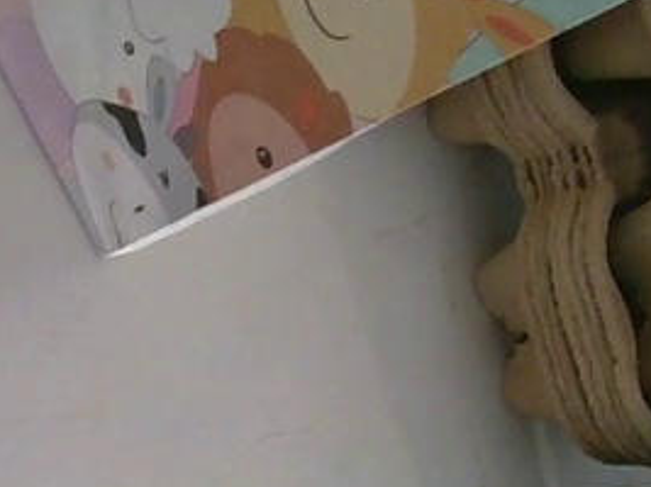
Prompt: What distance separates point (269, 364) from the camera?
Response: Maybe 32.0 centimeters.

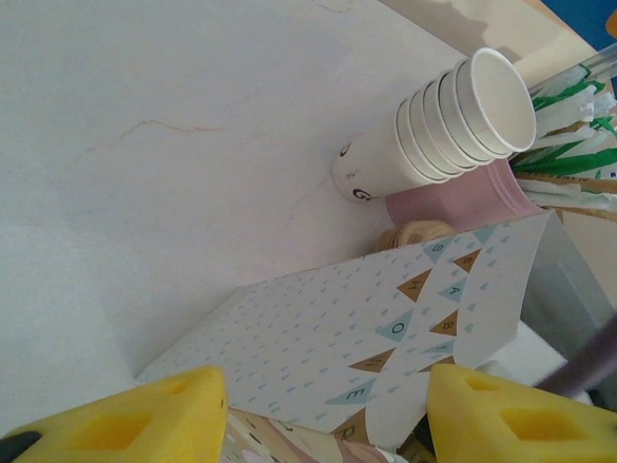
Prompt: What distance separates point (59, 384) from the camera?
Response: Maybe 27.4 centimeters.

